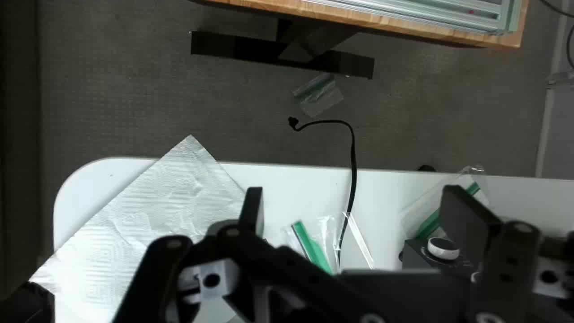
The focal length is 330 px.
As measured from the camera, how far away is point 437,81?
138.1cm

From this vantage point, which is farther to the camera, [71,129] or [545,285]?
[71,129]

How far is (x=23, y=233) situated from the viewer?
103.6 cm

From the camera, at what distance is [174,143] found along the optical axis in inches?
46.62

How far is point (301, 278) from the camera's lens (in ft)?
0.285

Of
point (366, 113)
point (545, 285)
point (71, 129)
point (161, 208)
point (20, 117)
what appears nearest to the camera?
point (545, 285)

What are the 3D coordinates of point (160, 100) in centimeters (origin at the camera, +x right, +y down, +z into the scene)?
(-45.5, -22.4, 115.8)

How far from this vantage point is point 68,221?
1.415 feet

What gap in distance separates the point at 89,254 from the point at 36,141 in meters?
0.884

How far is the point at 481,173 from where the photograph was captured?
0.545 meters

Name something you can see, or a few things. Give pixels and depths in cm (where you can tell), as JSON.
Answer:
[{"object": "paper towel", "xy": [156, 202], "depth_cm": 43.9}, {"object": "black cord", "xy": [353, 171]}]

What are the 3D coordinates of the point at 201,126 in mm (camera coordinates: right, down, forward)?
(-321, -135, 1195)

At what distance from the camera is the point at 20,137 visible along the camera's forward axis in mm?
1017

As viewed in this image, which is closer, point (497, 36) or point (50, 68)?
point (497, 36)

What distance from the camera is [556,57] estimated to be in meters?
1.459

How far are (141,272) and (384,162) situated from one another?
135.1 centimetres

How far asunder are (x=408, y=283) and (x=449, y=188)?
2.91 inches

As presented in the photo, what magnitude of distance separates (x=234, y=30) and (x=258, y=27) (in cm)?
8.7
